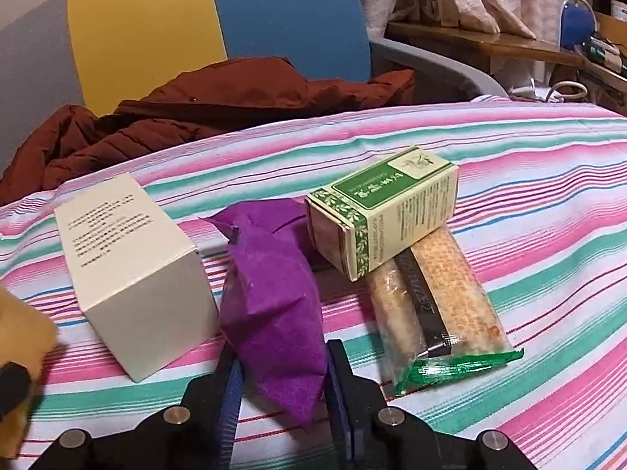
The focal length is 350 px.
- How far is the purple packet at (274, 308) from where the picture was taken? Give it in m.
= 0.097
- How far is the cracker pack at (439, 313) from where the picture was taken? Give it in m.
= 0.128
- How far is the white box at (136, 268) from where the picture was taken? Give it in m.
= 0.122
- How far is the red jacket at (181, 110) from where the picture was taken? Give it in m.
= 0.425
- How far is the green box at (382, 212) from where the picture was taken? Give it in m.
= 0.134
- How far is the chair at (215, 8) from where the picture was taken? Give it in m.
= 0.681
